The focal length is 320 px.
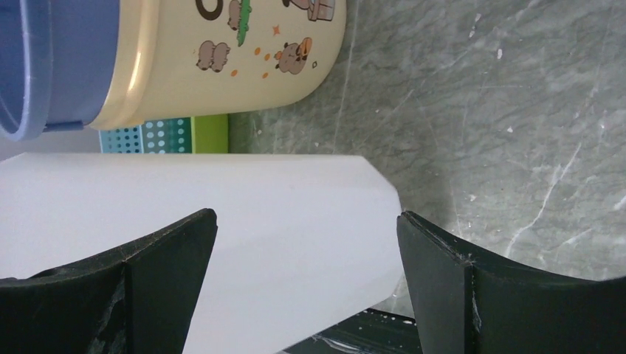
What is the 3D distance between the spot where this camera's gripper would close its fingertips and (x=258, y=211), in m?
0.085

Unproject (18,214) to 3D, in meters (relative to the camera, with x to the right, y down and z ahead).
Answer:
(-0.164, 0.022, 0.174)

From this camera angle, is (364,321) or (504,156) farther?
(364,321)

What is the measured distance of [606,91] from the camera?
0.794 feet

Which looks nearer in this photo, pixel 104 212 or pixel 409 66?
pixel 104 212

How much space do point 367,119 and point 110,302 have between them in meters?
0.331

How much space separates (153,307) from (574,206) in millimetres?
317

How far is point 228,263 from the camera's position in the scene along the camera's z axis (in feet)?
0.650

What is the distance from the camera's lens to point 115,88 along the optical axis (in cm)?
20.6

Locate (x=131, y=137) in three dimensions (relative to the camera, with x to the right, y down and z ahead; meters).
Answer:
(-0.373, -0.076, 0.634)

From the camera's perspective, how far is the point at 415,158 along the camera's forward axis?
34.6cm

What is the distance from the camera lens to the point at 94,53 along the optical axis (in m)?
0.181

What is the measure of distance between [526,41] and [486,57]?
31 millimetres

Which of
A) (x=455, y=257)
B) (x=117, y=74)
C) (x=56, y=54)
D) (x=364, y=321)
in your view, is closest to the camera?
(x=455, y=257)

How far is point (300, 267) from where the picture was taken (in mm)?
236

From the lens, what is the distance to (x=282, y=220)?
234 millimetres

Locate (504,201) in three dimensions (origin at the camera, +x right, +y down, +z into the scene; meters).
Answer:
(0.175, 0.025, 0.300)

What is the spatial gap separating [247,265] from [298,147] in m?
0.262

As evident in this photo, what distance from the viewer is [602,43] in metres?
0.239

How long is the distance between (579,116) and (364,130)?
0.199m

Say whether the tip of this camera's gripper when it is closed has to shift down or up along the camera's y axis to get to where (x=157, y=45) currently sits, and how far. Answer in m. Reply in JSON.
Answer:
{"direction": "up", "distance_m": 0.102}

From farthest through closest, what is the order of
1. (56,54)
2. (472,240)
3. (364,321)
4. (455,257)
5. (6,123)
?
(364,321) > (472,240) > (6,123) > (56,54) > (455,257)

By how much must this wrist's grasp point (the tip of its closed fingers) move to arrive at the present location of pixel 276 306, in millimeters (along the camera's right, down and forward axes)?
(-24, 72, 71)

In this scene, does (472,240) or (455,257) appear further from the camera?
(472,240)

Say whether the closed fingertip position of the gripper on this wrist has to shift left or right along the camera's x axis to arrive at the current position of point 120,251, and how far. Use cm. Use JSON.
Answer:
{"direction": "left", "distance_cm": 5.1}

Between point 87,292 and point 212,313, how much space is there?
130 millimetres

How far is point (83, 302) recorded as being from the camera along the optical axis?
6.6cm
